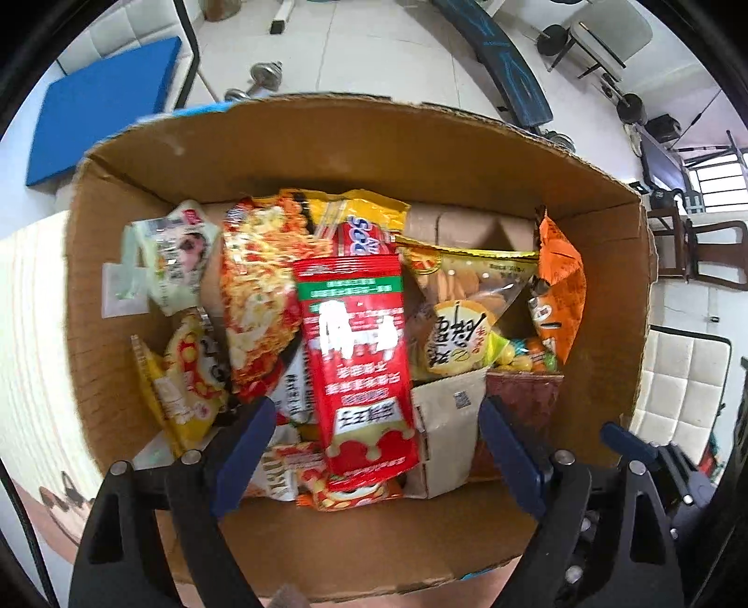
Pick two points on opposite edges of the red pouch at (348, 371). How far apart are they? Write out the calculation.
True span ≈ 5.2 cm
Edges: (310, 377), (407, 362)
Span in pixels = sqrt((407 - 310)^2 + (377 - 362)^2) = 98 px
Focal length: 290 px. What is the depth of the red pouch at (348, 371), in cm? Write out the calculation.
Distance = focal length * true span / span in pixels = 290 * 5.2 / 98 = 15.4 cm
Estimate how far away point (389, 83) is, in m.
0.844
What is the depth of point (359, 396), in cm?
14.5
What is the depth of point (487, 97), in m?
0.913
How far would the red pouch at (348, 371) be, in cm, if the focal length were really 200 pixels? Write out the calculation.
Distance = focal length * true span / span in pixels = 200 * 5.2 / 98 = 10.6 cm
